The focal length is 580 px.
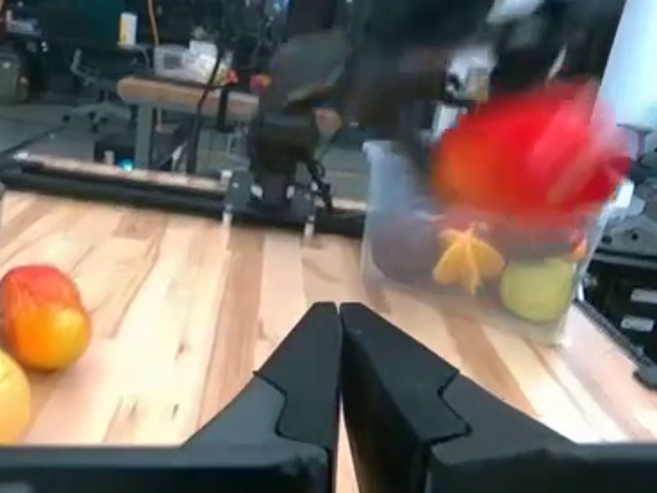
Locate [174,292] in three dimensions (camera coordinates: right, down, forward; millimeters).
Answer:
(-147, 43, 543)

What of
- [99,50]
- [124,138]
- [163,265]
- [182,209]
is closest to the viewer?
[163,265]

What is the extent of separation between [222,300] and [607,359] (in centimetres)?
37.2

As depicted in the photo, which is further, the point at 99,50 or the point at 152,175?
the point at 99,50

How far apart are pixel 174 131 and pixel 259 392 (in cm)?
268.8

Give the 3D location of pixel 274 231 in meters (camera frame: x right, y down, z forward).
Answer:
(-0.073, -0.020, 0.755)

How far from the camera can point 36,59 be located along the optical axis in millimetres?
4341

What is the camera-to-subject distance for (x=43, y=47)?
13.999ft

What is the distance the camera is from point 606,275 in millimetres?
805

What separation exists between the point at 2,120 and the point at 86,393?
4.43m

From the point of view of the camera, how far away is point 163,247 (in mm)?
637

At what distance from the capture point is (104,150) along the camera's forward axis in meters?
3.09

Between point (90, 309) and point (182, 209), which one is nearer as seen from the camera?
point (90, 309)

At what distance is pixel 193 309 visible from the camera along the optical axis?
1.693 feet

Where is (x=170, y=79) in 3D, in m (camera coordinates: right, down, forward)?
(-0.595, -0.626, 2.115)

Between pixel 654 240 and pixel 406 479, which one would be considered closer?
pixel 406 479

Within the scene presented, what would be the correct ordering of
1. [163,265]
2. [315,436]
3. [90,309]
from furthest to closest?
1. [163,265]
2. [90,309]
3. [315,436]

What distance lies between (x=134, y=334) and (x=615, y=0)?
395mm

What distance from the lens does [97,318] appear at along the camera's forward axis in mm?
472

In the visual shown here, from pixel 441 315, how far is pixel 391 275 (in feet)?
0.23

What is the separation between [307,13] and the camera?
609 mm

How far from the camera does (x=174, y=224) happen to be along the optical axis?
0.71 m

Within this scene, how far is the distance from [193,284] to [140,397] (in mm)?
188
